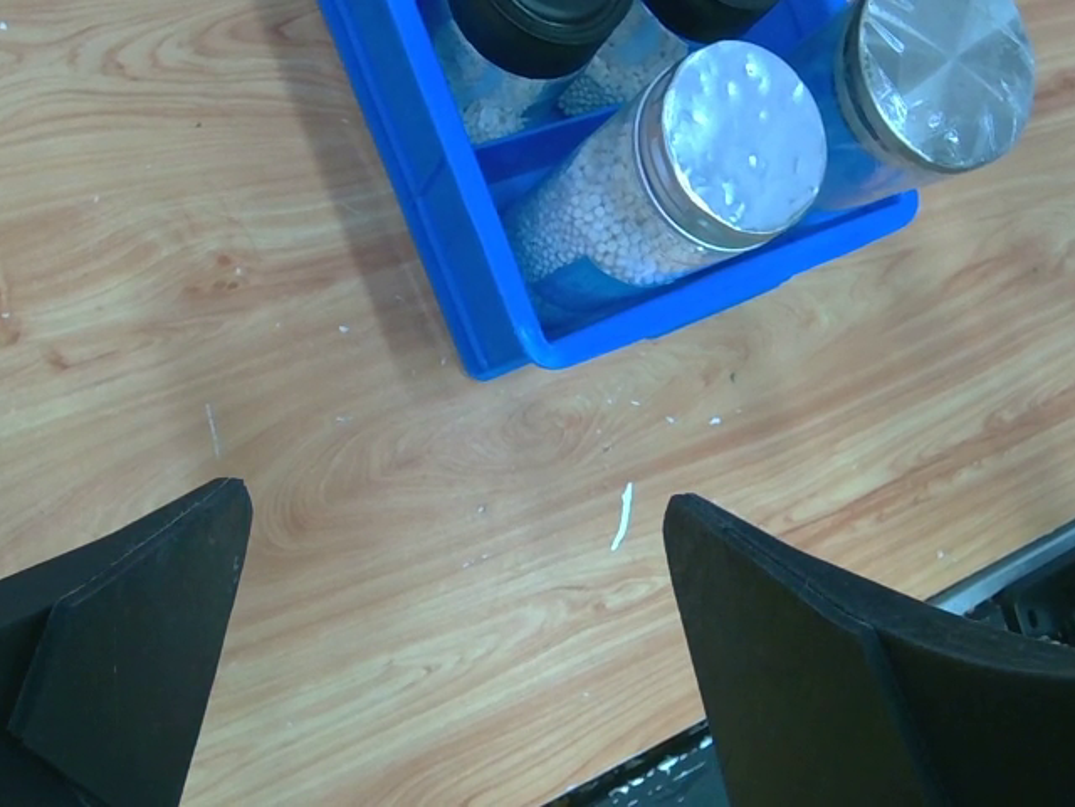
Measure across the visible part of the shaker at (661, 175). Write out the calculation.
Physical size ≈ 5.3 cm
Edge pixels: (630, 103), (701, 266)
Size in pixels = sqrt((701 - 630)^2 + (266 - 103)^2) = 178 px
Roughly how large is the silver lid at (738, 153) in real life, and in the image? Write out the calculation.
Physical size ≈ 5.4 cm
Edge pixels: (673, 70), (792, 222)
Size in pixels = sqrt((792 - 673)^2 + (222 - 70)^2) = 193 px
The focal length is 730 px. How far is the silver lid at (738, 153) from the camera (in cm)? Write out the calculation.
Distance = focal length * physical size / size in pixels = 730 * 5.4 / 193 = 20.4 cm
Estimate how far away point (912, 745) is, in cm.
6.7
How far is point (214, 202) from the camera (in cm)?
31.3
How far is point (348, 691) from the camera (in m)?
0.313
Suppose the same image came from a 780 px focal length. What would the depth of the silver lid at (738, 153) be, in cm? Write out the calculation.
Distance = focal length * physical size / size in pixels = 780 * 5.4 / 193 = 21.8 cm
